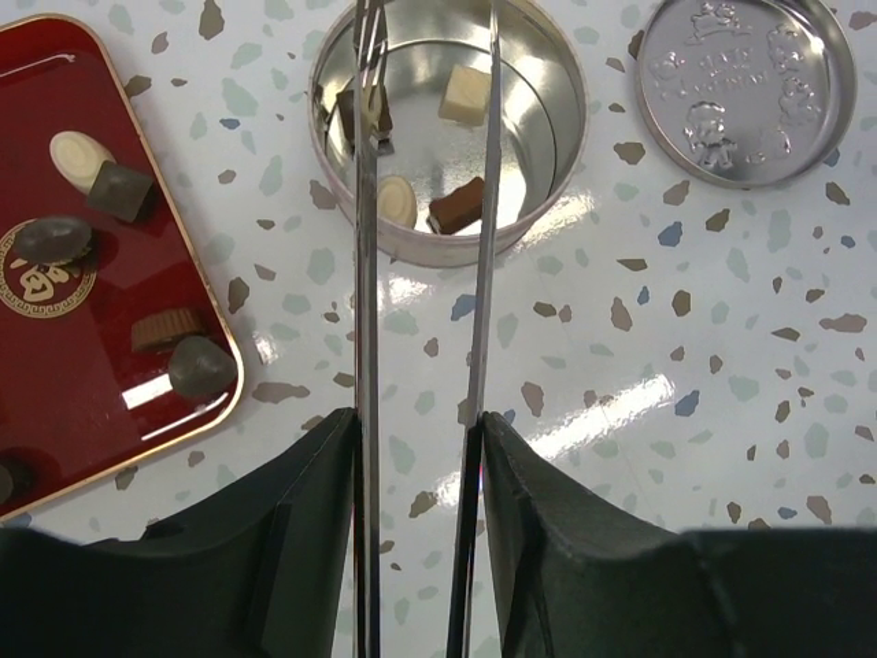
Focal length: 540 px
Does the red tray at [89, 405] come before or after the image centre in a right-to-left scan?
After.
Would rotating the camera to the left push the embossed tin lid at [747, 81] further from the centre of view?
Yes.
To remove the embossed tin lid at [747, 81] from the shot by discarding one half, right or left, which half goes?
Right.
